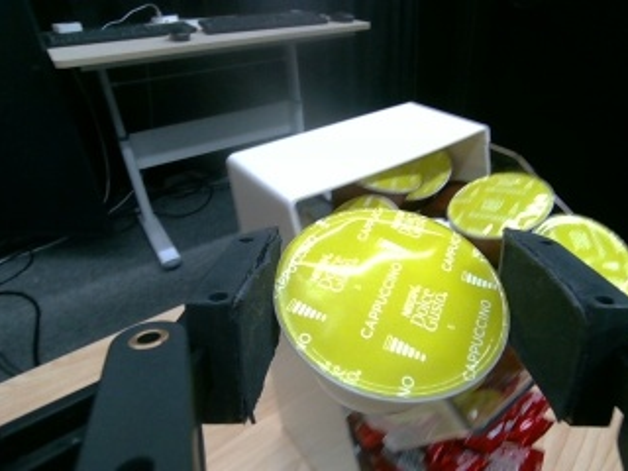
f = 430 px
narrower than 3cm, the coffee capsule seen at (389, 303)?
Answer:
No
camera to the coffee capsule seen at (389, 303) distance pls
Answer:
3.5in
